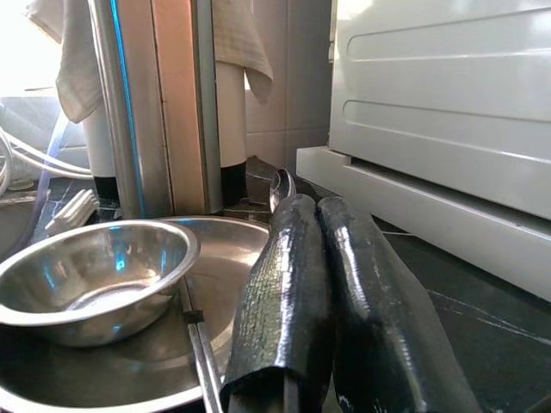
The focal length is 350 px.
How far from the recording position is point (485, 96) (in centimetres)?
31.3

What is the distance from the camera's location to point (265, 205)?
1.380 feet

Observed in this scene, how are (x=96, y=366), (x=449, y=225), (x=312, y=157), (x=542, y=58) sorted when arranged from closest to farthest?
(x=96, y=366), (x=542, y=58), (x=449, y=225), (x=312, y=157)

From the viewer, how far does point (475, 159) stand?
328 millimetres

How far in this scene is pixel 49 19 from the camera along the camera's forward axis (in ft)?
1.215

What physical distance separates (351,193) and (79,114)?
0.356 meters

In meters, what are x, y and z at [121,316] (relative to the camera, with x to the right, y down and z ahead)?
(-0.086, 0.065, 0.188)

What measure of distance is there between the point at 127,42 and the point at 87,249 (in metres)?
0.185

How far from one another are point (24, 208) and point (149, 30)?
314mm

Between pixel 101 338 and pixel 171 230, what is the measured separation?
0.279 feet

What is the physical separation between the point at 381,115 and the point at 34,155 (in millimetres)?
461

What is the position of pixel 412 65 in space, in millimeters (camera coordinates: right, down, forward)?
(152, -149, 380)

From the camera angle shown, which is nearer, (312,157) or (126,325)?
(126,325)

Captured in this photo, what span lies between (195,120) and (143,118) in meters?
0.051

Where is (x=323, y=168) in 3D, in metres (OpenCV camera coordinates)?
(0.074, -0.049, 0.541)

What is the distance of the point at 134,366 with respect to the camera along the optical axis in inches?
7.42

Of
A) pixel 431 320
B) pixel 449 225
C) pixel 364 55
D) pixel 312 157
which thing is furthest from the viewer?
pixel 312 157

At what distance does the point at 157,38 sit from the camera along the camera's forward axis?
31.2cm

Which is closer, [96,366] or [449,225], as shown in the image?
[96,366]

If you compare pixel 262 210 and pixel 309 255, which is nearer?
pixel 309 255

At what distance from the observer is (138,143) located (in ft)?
1.130

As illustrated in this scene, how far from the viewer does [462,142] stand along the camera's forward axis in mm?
338

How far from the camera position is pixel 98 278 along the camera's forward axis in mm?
241
